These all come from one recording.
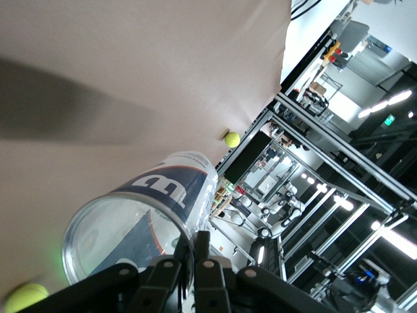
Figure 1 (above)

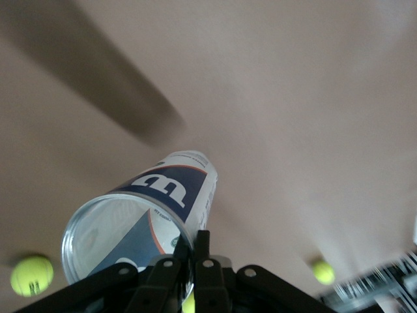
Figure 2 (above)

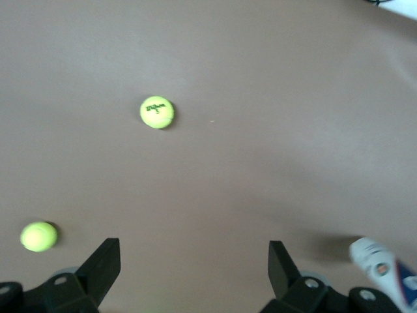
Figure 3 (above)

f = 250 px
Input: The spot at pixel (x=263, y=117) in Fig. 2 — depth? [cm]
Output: about 41.0 cm
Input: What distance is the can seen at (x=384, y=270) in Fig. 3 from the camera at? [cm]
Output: about 51.1 cm
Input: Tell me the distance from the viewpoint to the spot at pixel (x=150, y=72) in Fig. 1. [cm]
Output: about 35.4 cm
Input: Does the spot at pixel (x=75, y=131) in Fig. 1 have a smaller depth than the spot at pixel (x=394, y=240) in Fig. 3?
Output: yes
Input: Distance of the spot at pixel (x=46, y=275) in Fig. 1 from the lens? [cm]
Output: about 54.4 cm
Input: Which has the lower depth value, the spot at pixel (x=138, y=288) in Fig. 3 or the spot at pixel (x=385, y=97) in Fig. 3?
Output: the spot at pixel (x=385, y=97) in Fig. 3
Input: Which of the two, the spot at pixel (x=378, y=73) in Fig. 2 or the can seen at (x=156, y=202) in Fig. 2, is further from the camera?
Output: the spot at pixel (x=378, y=73) in Fig. 2
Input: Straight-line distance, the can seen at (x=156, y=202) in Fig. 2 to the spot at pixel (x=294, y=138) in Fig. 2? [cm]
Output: about 37.0 cm
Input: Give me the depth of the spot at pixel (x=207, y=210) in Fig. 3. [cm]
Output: about 62.5 cm
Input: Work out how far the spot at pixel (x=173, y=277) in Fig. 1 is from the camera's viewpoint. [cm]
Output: about 10.7 cm
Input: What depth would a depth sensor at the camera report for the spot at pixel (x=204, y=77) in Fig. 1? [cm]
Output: about 50.9 cm
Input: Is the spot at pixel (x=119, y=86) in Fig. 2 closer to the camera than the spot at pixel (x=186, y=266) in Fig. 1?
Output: no
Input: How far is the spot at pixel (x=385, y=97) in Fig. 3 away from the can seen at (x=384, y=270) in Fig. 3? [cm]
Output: about 37.7 cm
